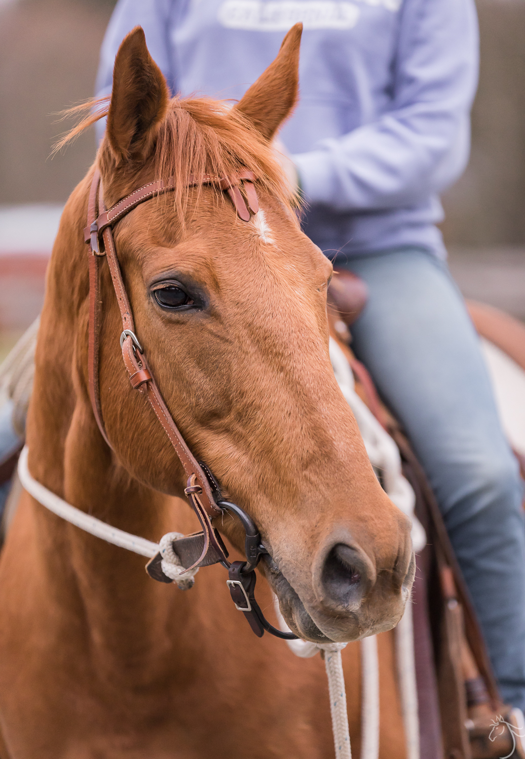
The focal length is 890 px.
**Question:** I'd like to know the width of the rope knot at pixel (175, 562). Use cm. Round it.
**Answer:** 4 cm.

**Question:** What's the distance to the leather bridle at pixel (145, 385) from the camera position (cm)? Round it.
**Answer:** 104 cm.

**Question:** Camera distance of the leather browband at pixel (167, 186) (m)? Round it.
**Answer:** 1.05 m.

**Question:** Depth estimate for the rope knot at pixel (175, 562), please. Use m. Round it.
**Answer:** 1.08 m.

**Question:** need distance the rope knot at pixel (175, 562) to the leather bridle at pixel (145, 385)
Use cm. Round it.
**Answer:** 22 cm.

